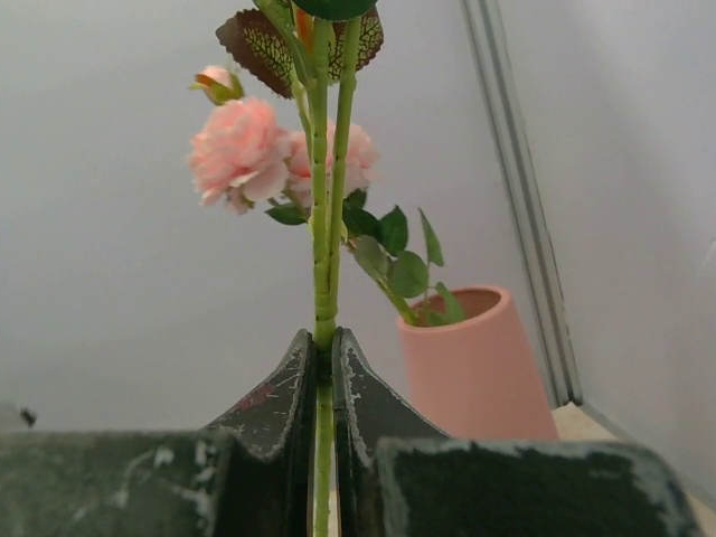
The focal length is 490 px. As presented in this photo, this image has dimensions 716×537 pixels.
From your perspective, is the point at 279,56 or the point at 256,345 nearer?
the point at 279,56

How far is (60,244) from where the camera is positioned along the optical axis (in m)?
0.565

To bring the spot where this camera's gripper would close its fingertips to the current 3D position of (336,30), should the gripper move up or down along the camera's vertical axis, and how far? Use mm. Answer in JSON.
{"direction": "up", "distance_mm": 80}

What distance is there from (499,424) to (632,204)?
26.7 cm

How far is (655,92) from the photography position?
39.9cm

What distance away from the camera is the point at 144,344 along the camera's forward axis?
1.981 feet

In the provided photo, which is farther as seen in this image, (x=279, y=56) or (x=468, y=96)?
(x=468, y=96)

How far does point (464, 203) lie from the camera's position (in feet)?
2.081

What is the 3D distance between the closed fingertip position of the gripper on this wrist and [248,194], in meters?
0.167

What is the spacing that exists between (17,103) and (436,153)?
0.494 meters

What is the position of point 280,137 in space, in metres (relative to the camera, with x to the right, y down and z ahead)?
(-0.047, -0.079, 0.291)

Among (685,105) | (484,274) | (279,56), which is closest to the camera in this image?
(279,56)

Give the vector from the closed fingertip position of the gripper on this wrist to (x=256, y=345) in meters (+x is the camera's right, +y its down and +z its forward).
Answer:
(-0.123, 0.078, 0.478)

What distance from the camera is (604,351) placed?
594 mm

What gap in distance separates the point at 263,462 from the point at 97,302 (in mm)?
629

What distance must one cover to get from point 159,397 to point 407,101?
493mm

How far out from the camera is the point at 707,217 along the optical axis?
1.265 ft

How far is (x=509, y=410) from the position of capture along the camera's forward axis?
13.31 inches

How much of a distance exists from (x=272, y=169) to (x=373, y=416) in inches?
9.14

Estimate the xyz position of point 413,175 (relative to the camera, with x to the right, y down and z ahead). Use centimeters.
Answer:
(6.9, -11.8, 61.7)

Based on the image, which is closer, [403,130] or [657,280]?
[657,280]

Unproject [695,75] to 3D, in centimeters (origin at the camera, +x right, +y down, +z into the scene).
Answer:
(24.5, -14.0, 35.7)

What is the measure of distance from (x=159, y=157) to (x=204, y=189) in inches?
12.06

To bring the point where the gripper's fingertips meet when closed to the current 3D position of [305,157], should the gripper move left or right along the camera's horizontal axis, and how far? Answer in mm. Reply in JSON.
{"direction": "left", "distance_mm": 25}

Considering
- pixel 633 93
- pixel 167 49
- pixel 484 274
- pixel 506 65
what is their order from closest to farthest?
pixel 633 93, pixel 167 49, pixel 506 65, pixel 484 274

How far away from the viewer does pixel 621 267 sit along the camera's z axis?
512 mm

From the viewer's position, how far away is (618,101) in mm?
442
